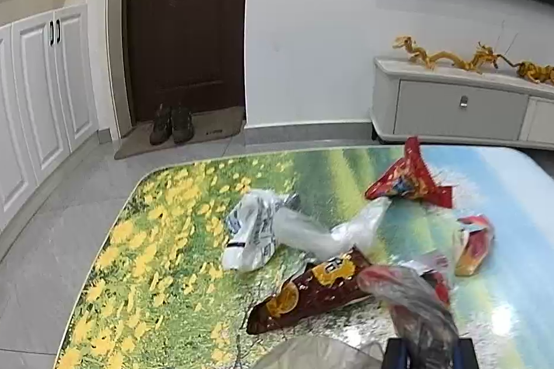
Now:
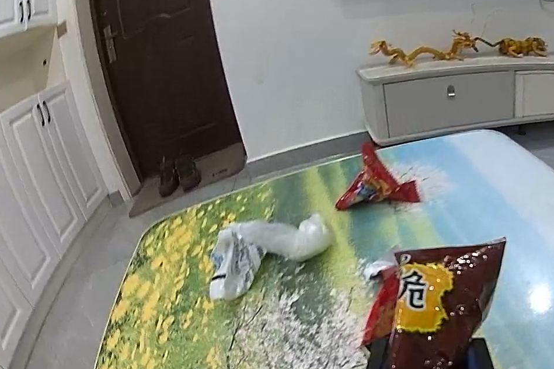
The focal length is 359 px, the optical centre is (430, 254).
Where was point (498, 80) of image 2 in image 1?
[512, 100]
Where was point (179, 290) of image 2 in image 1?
[181, 249]
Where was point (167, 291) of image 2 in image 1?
[166, 247]
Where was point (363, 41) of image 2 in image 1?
[389, 33]
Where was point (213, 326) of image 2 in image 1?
[221, 298]
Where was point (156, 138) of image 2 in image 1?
[158, 84]
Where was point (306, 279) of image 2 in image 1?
hidden
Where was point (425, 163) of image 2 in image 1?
[455, 169]
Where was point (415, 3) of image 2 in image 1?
[448, 7]
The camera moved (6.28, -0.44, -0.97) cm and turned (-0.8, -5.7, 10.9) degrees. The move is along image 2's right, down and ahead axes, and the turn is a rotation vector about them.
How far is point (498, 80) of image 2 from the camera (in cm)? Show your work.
Same point in image 1: (512, 100)
Lens distortion: too large to triangulate
Depth by eye ≈ 138.4 cm
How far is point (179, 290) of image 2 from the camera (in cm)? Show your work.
Same point in image 1: (181, 249)
Lens distortion: too large to triangulate
Depth by eye ≈ 31.5 cm
